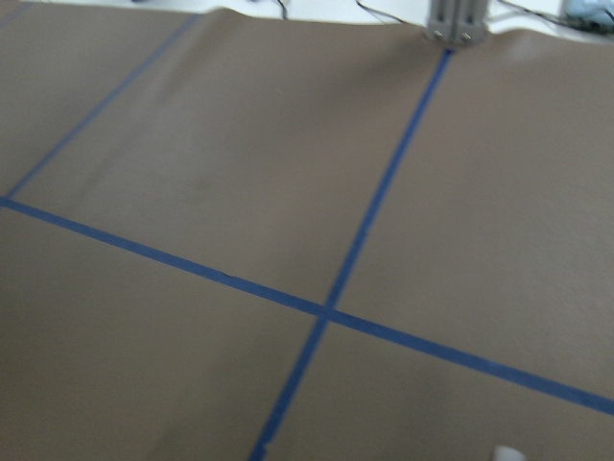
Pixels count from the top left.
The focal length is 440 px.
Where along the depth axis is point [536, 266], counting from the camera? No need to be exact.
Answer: Maybe 36 cm.
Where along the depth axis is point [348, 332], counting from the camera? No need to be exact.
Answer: Maybe 35 cm.
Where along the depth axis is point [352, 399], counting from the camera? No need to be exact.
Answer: Maybe 32 cm.
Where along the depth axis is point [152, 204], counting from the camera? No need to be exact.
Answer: Maybe 51 cm.
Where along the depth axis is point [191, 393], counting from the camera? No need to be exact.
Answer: Maybe 35 cm.
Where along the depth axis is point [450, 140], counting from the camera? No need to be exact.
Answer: Maybe 48 cm.
